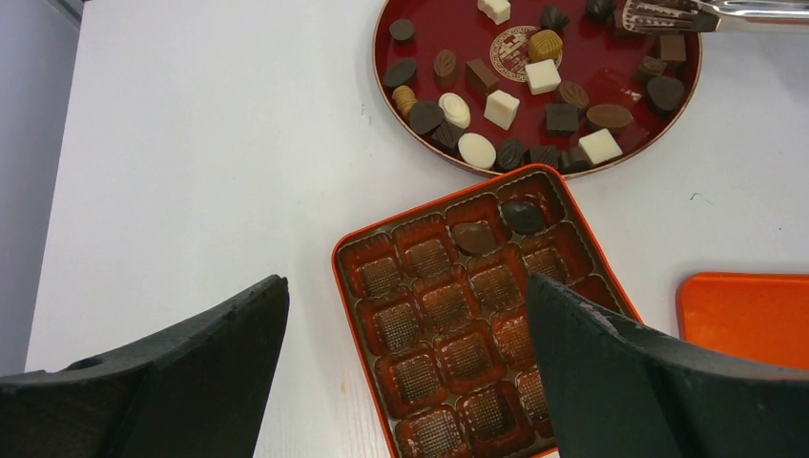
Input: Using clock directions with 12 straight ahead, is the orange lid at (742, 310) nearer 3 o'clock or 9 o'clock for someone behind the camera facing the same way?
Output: 3 o'clock.
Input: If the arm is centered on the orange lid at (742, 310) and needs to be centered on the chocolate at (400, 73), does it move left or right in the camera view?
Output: Left.
